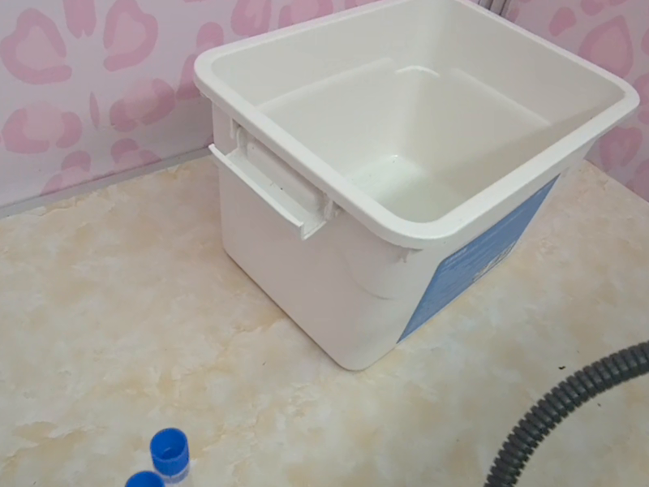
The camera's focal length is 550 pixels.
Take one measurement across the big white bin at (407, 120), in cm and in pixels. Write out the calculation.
Real span ≈ 34.3 cm
Edge pixels: (241, 267), (493, 14)
Span in the image = sqrt((493 - 241)^2 + (267 - 14)^2) = 357 px
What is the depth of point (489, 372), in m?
0.481
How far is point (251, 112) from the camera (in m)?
0.373
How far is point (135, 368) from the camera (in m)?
0.440
